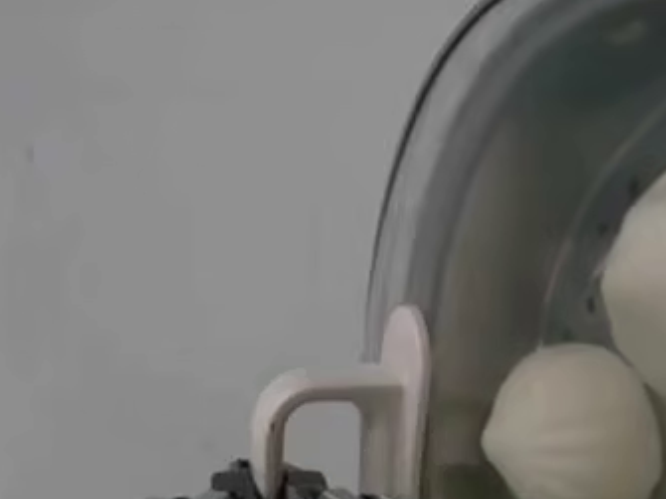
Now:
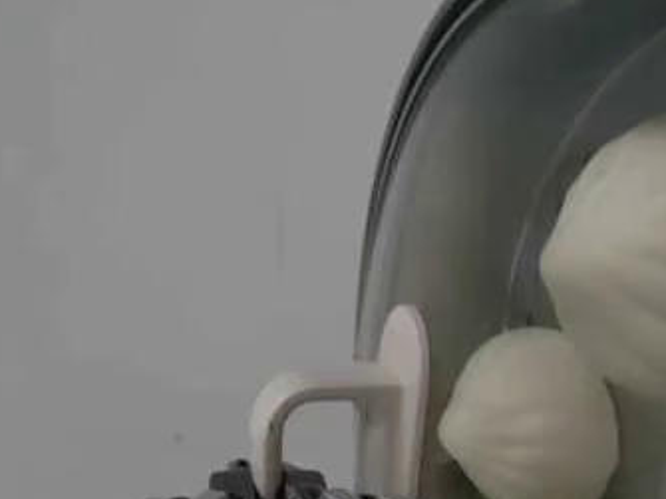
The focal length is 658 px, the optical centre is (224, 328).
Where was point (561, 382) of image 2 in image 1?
[607, 397]
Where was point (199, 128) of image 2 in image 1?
[241, 138]
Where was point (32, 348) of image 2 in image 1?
[69, 347]
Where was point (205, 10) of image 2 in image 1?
[252, 25]
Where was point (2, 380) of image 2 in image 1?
[38, 377]
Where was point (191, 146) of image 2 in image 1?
[233, 155]
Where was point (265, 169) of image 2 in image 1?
[303, 181]
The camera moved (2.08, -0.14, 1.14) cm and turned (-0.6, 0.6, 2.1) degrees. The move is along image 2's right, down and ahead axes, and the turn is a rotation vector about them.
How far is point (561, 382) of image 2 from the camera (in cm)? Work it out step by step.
Same point in image 1: (607, 397)
Lens distortion: small
Without the rotation = (607, 397) rotated by (0.6, -0.6, -2.1) degrees = (600, 376)
Parallax in x = 600 - 561 = 39 px
Pixels from centre = 600 - 224 = 376 px
Depth = (focal length · move right - pixels from centre · move ahead) / parallax = (658 · 2.08 - 376 · 1.14) / 39 = (1368.64 - 428.64) / 39 = 940 / 39 = 24.1 cm
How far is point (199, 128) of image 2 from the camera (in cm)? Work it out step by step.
Same point in image 1: (241, 138)
Lens distortion: small
Without the rotation = (241, 138) rotated by (0.6, -0.6, -2.1) degrees = (227, 130)
Parallax in x = 227 - 199 = 28 px
Pixels from centre = 227 - 224 = 3 px
Depth = (focal length · move right - pixels from centre · move ahead) / parallax = (658 · 2.08 - 3 · 1.14) / 28 = (1368.64 - 3.42) / 28 = 1365.22 / 28 = 48.8 cm
